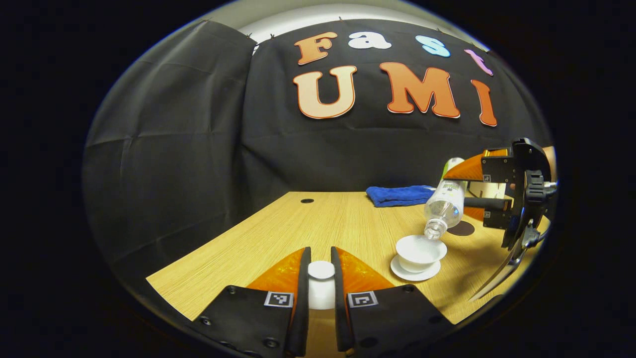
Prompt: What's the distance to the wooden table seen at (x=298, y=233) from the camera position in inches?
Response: 14.7

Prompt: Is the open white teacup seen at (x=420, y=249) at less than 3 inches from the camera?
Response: No.

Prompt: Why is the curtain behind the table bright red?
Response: It isn't red; it's black.

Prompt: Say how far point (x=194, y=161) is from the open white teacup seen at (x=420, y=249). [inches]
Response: 28.4

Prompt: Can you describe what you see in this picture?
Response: My gripper is around a small white object over a wooden table, while another gripper tips a clear bottle over a white cup on a saucer, with a blue cloth and a black curtain bearing colourful letters behind.

